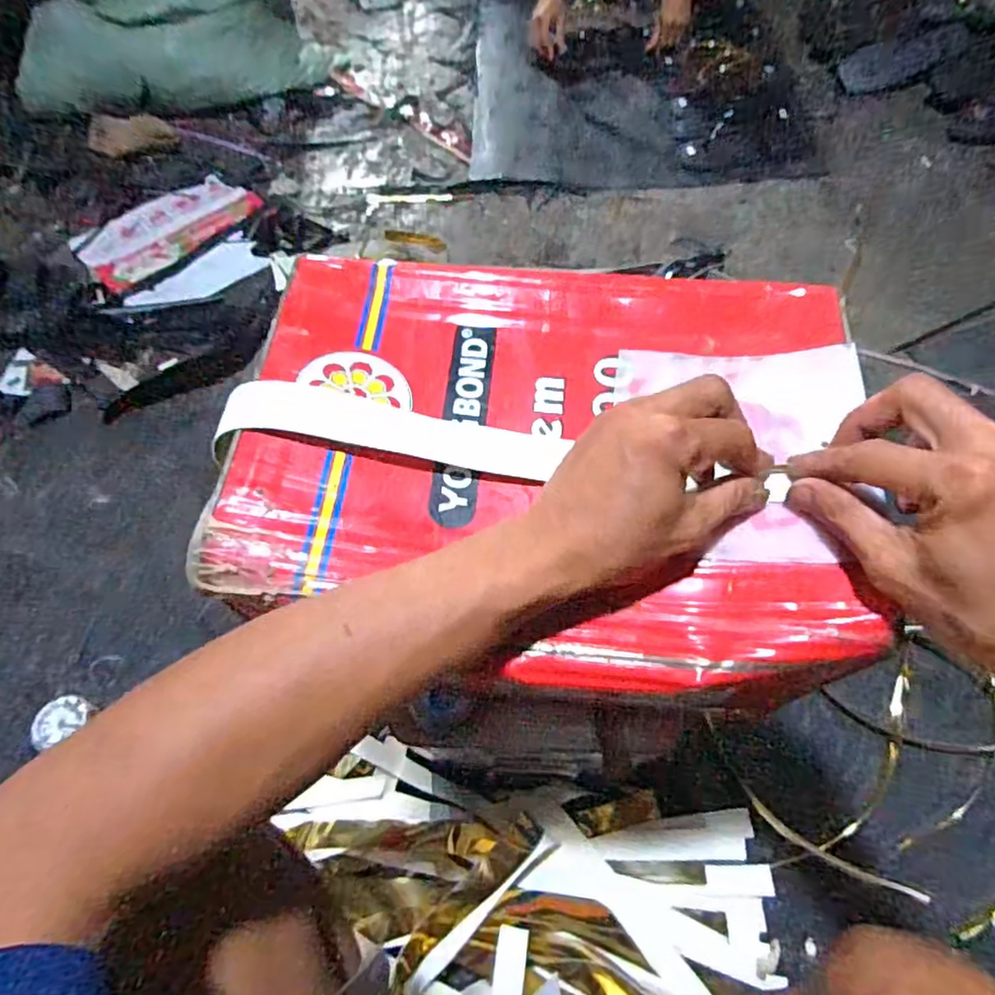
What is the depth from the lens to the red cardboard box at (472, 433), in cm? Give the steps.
Opposite edges: (188, 576), (889, 613)
True size across the line of sight ≈ 39.6 cm
Size in the image = √((889 − 188)² + (613 − 576)²) = 702 px
Focal length ≈ 610 px
Distance from the camera = focal length × true size / size in the image = 610 × 39.6 / 702 = 34.4 cm
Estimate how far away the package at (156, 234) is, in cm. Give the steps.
Opposite edges: (92, 278), (247, 190)
True size across the line of sight ≈ 33.1 cm
Size in the image = √((247 − 92)² + (278 − 190)²) = 178 px
Distance from the camera = focal length × true size / size in the image = 610 × 33.1 / 178 = 113.4 cm
